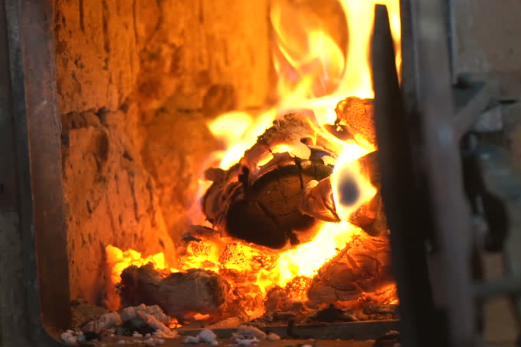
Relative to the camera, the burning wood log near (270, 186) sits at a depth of 88.6 centimetres.
